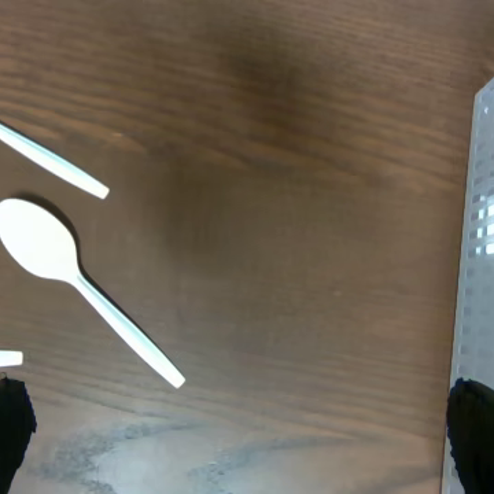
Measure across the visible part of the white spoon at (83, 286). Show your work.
Actual size: about 17.4 cm
Endpoints: (0, 203), (182, 385)
Apparent size = sqrt((182 - 0)^2 + (385 - 203)^2) = 257 px
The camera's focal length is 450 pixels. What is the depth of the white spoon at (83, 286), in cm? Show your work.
Distance from the camera = focal length * actual size / apparent size = 450 * 17.4 / 257 = 30.5 cm
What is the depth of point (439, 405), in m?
0.315
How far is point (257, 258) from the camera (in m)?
0.317
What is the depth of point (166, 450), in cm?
29.4
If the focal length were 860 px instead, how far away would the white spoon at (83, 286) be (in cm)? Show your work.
Distance from the camera = focal length * actual size / apparent size = 860 * 17.4 / 257 = 58.2 cm
